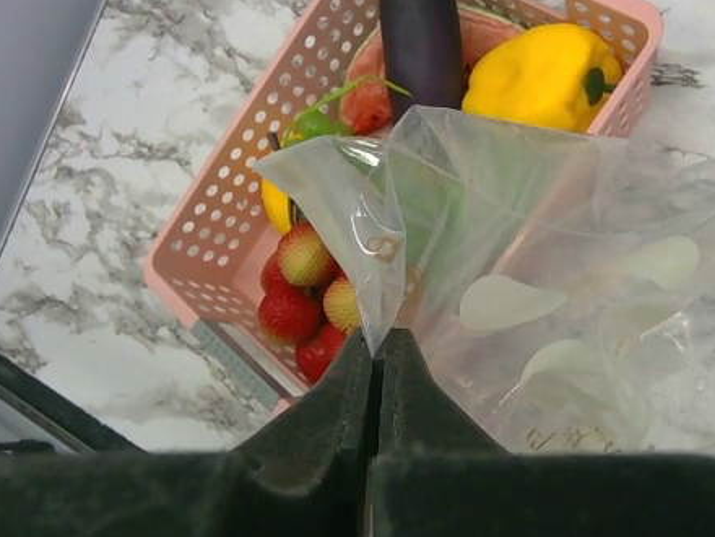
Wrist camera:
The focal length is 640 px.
Please verify whether the lens is less than 91cm from pixel (173, 12). True or false? true
Give the depth of pixel (697, 148) relative to the camera. Give it in cm. Roughly 36.5cm.
Depth reading at pixel (91, 358) (cm)? I'd say 56.1cm.
pixel (251, 526) further from lens than pixel (296, 417)
True or false? false
How far back from the lens is pixel (502, 41) (cm)? About 40.1cm from the camera.
How far into the scene is pixel (140, 445), counting from the camera (cm)? About 51.9cm from the camera.
